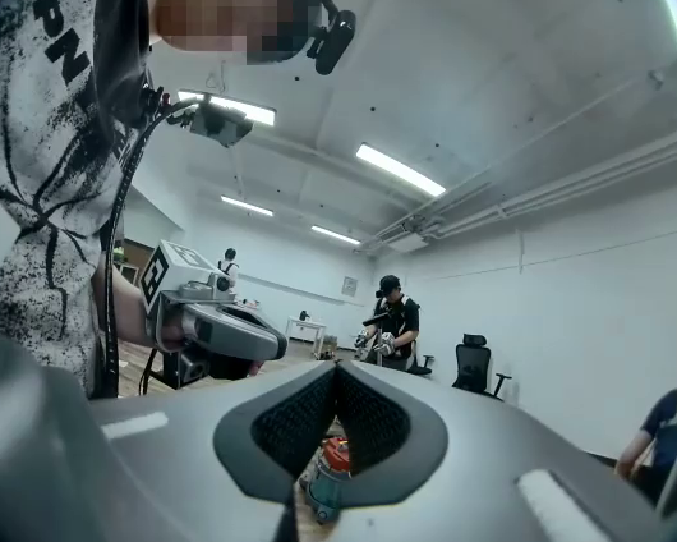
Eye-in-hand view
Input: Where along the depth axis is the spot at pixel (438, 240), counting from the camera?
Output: ~4.33 meters
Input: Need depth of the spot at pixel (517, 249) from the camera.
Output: ~2.33 meters
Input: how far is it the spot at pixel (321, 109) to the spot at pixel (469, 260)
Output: ~3.77 meters
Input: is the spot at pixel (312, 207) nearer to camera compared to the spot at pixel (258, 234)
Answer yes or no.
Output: yes
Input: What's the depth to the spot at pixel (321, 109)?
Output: ~2.49 meters
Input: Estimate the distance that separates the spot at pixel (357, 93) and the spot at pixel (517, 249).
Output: ~3.38 meters
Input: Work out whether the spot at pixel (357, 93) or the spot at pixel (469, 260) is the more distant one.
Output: the spot at pixel (469, 260)
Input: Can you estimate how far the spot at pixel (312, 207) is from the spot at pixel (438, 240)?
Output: ~3.50 meters
